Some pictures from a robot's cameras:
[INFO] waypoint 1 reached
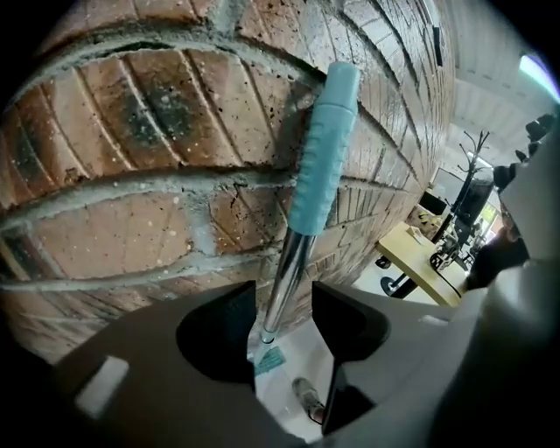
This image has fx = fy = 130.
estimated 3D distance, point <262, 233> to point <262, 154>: 54 mm.
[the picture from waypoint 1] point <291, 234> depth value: 80 mm.
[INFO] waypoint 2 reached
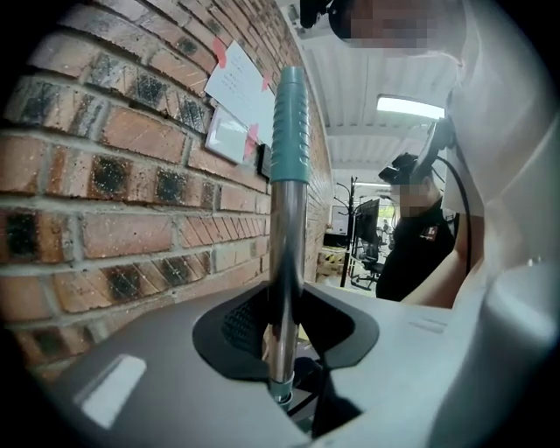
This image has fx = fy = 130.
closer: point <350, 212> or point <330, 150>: Point <350, 212>.
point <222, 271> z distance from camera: 250 mm.
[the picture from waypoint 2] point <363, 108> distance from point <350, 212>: 1644 mm.
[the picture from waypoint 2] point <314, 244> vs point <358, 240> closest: Point <314, 244>.
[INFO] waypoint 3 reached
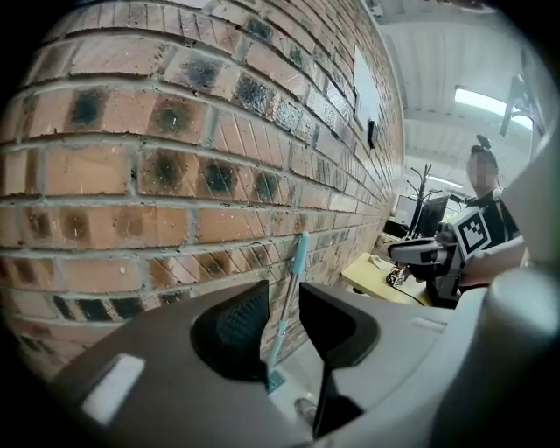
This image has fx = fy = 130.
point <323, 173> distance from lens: 277 mm.
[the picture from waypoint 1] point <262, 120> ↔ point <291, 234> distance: 64 mm.
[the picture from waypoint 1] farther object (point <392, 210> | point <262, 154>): Point <392, 210>.
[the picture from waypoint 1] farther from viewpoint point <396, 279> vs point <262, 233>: Point <396, 279>.
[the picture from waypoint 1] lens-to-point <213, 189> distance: 60 mm.
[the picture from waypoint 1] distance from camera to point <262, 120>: 53 mm.
